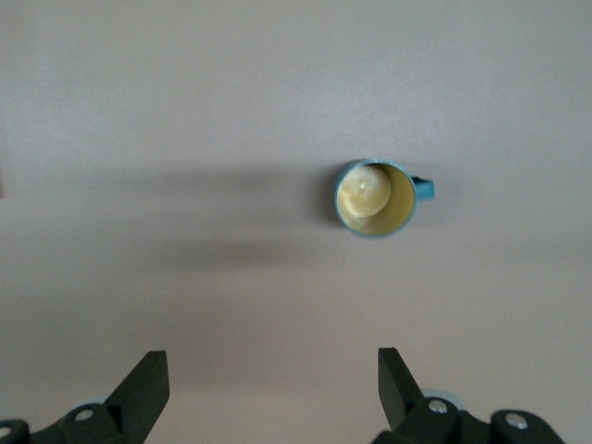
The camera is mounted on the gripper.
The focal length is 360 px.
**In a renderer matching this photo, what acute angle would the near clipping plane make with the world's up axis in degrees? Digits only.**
78

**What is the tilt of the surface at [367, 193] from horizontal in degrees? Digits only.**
1

